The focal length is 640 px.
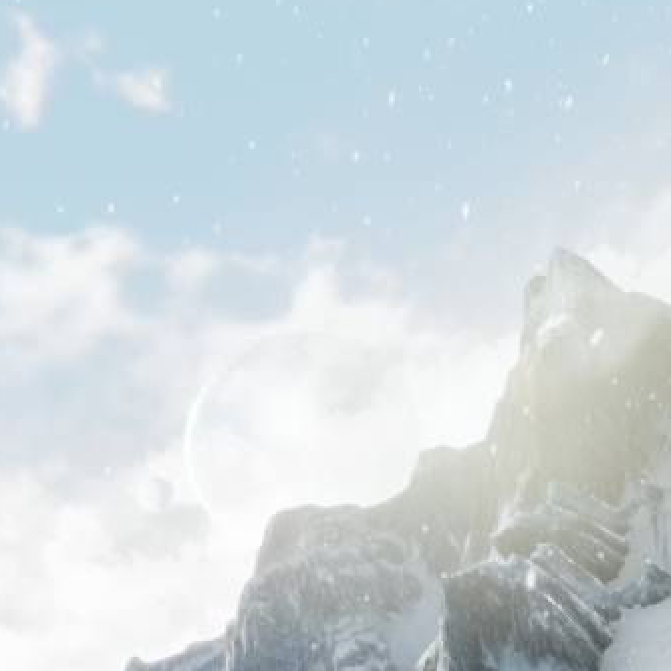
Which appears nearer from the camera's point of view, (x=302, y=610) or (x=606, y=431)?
(x=606, y=431)

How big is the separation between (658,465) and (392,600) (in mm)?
39848

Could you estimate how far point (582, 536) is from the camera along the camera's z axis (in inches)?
1165

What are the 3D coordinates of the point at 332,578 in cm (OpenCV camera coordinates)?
(-21, 2714, 6726)

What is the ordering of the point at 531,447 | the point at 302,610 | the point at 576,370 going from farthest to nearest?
the point at 302,610
the point at 576,370
the point at 531,447

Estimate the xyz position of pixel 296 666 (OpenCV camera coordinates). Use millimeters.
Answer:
(-3837, 33576, 60733)

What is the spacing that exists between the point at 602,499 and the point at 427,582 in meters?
37.9

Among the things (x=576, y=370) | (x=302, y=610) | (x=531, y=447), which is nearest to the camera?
(x=531, y=447)

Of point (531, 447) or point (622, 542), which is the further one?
point (531, 447)

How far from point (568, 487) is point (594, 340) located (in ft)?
50.7

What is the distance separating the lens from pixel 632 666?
61.9ft

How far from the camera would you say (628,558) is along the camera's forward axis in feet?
93.0

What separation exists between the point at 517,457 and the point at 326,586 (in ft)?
112

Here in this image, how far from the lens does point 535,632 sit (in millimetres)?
21610

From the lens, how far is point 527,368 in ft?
164

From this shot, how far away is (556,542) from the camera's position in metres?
30.1

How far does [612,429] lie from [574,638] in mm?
20054

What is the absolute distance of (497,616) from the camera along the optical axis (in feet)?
77.3

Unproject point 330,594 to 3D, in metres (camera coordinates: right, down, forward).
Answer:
(-0.43, 28.48, 66.15)

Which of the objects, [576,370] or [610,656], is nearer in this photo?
[610,656]

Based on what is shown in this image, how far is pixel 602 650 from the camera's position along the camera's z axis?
68.7 ft

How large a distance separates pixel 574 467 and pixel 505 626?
17148mm

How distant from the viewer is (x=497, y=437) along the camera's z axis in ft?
159
